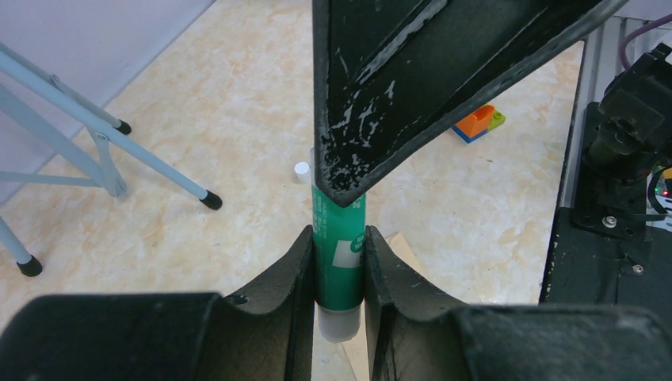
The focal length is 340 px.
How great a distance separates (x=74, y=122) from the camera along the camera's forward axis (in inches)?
22.38

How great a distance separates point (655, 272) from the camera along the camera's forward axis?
0.34 m

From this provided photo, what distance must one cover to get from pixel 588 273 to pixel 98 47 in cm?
78.8

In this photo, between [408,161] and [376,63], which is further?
[408,161]

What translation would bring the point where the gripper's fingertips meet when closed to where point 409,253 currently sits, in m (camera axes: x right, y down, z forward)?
(0.077, 0.052, 0.240)

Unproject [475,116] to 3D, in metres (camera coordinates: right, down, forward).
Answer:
(0.174, -0.096, 0.443)

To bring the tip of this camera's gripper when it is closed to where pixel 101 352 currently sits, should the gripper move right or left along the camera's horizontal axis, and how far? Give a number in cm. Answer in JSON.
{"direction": "left", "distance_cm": 2.2}

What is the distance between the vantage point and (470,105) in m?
0.08

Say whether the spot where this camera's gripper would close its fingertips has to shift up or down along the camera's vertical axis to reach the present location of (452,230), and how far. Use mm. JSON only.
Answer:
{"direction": "down", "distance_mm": 27}

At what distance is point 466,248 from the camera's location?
0.39 m

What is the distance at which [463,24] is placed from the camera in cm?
7.5

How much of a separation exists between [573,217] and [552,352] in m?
0.43

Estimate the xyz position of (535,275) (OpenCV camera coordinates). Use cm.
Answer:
(20.8, 9.1, 36.4)

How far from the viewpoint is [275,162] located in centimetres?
48.2

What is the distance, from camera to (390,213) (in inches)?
16.59

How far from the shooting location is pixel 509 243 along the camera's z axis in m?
0.39

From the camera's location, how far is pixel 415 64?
0.262 ft

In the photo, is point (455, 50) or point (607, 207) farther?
point (607, 207)

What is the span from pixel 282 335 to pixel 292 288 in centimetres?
2.2

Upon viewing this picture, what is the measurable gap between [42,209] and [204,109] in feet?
0.89

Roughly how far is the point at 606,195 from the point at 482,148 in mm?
149

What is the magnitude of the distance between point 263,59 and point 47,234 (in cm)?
41.9

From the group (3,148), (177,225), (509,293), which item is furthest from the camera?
(3,148)

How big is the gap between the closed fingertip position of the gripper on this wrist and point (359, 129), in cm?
6.9

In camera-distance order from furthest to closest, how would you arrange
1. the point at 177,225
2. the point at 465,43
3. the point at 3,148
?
1. the point at 3,148
2. the point at 177,225
3. the point at 465,43

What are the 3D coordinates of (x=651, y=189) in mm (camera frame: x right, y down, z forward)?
(361, -2, 394)

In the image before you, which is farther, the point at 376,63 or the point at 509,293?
the point at 509,293
